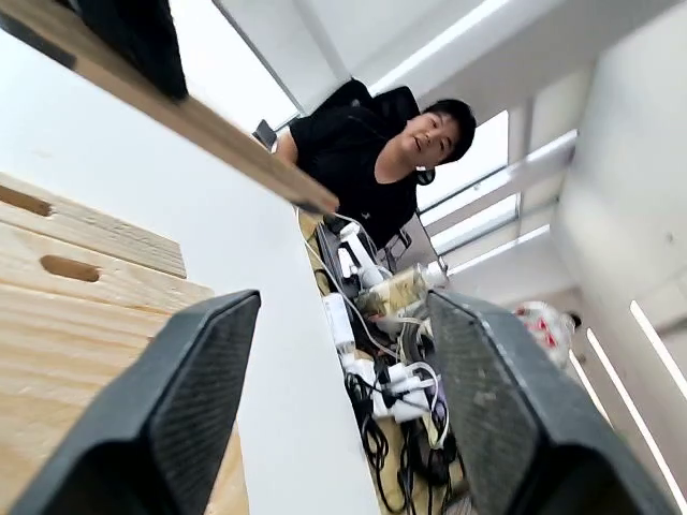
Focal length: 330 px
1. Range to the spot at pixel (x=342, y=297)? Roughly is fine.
about 57 cm
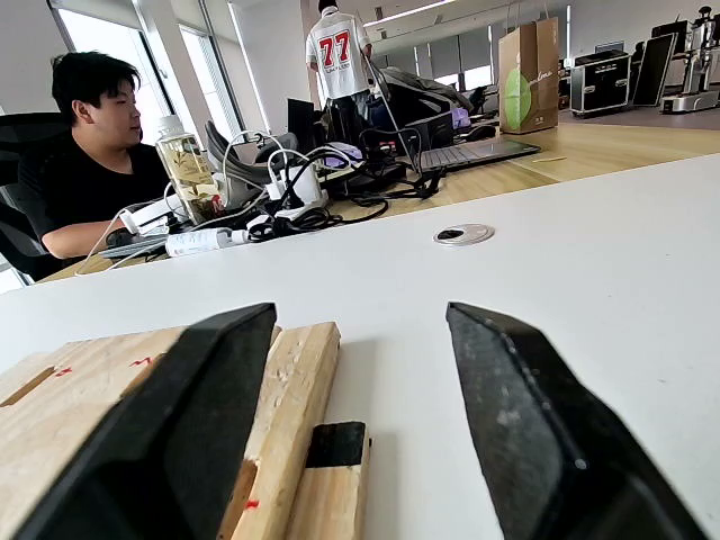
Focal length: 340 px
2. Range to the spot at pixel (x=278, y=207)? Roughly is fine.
about 57 cm
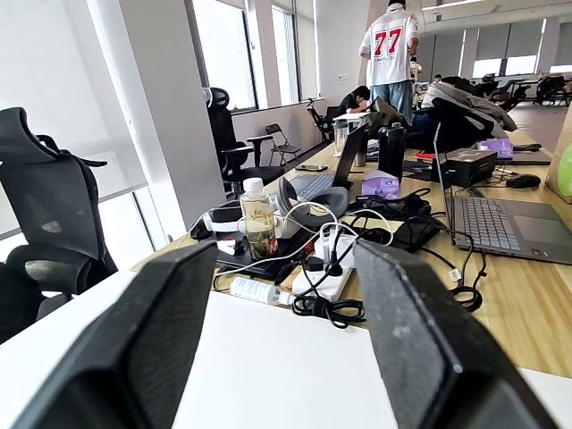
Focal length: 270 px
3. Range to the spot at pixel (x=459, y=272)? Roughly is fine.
about 55 cm
